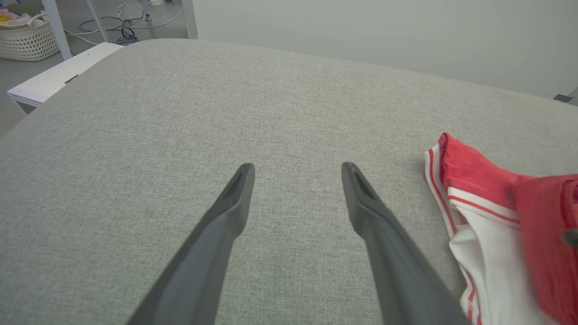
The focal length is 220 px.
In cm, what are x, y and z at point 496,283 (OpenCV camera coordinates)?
(16.8, 10.4, 16.7)

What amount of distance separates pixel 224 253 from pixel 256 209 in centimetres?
11.4

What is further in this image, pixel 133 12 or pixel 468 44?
pixel 133 12

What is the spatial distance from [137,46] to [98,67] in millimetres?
78

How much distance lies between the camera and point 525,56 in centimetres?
57.0

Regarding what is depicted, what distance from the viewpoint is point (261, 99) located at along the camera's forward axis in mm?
275

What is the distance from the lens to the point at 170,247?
0.16m

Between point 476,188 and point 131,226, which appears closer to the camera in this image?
point 131,226

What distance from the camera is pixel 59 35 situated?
2.461 feet

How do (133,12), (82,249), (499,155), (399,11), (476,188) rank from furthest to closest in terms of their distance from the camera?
(133,12) → (399,11) → (499,155) → (476,188) → (82,249)

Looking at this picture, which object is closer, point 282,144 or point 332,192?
point 332,192

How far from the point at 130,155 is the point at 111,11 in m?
1.75

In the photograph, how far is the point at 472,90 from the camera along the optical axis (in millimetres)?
382

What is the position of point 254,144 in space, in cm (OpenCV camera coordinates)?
(-3.5, -1.1, 22.6)

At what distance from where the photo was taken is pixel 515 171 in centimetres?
24.1

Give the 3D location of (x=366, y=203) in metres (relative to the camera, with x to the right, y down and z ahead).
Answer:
(0.028, 0.017, 0.079)

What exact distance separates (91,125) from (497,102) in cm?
58.5

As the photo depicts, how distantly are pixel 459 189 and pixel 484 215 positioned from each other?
0.103 feet

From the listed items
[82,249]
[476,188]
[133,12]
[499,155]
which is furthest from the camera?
[133,12]

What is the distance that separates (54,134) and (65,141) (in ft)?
0.07

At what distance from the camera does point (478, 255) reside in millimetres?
171

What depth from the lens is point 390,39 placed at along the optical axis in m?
0.58

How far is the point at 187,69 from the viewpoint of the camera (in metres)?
0.31
